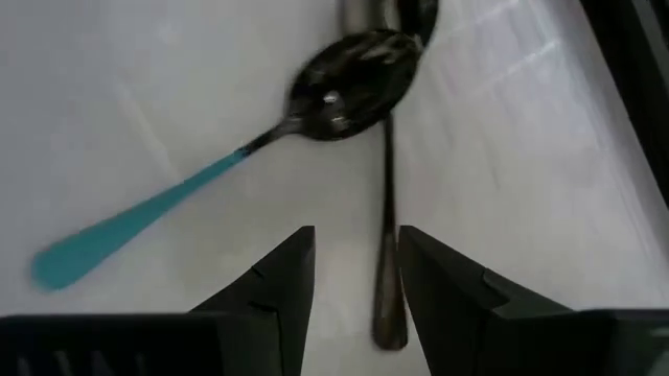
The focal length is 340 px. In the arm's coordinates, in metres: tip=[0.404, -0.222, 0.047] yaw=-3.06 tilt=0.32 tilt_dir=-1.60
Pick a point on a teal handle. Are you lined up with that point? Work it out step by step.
Teal handle: pixel (155, 205)
Where the gripper would land: (354, 224)
Gap right in the image: about -0.086 m
Gap up in the image: about 0.009 m
Image right, in the arm's axes = (cos(yaw), sin(yaw)) = (cos(-3.06), sin(-3.06)) = (-0.997, -0.082)
Image up, in the arm's axes = (-sin(yaw), cos(yaw)) = (0.082, -0.997)
Move = gap right * image right + gap up * image up = -0.086 * (-0.997, -0.082) + 0.009 * (0.082, -0.997) = (0.086, -0.002) m
New position = tip + move = (0.404, -0.222) + (0.086, -0.002) = (0.490, -0.224) m
Length of the move = sqrt(0.086^2 + (-0.002)^2) = 0.086 m
Lined up (within 0.02 m)? 0.086 >= 0.02, so no
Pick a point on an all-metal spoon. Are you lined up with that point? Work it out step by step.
All-metal spoon: pixel (388, 241)
Where the gripper would land: (354, 224)
Gap right in the image: about 0.016 m
Gap up in the image: about -0.007 m
Image right, in the arm's axes = (cos(yaw), sin(yaw)) = (cos(-3.06), sin(-3.06)) = (-0.997, -0.082)
Image up, in the arm's axes = (-sin(yaw), cos(yaw)) = (0.082, -0.997)
Move = gap right * image right + gap up * image up = 0.016 * (-0.997, -0.082) + (-0.007) * (0.082, -0.997) = (-0.017, 0.006) m
New position = tip + move = (0.404, -0.222) + (-0.017, 0.006) = (0.387, -0.216) m
Length of the move = sqrt((-0.017)^2 + 0.006^2) = 0.018 m
Lined up (within 0.02 m)? 0.018 < 0.02, so yes
